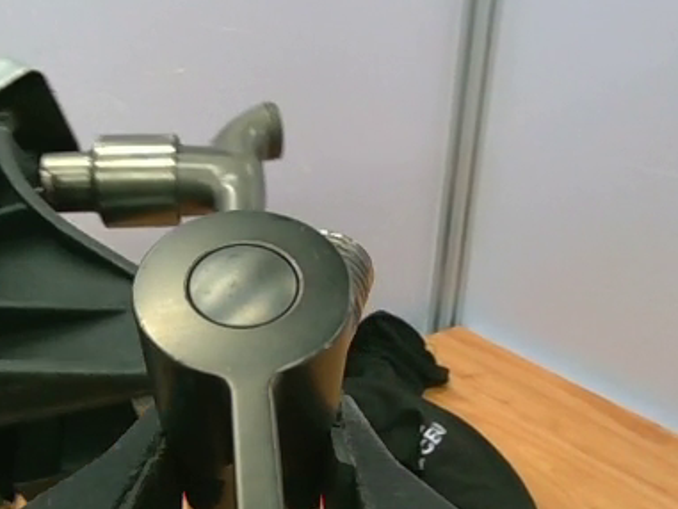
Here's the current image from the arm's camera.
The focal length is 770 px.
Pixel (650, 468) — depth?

about 68.5 centimetres

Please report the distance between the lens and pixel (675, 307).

about 74.3 centimetres

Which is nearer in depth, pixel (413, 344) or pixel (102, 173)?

pixel (102, 173)

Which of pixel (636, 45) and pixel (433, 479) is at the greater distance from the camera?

pixel (636, 45)

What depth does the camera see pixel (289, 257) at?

about 10.8 centimetres

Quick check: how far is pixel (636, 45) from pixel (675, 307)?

about 24.6 centimetres

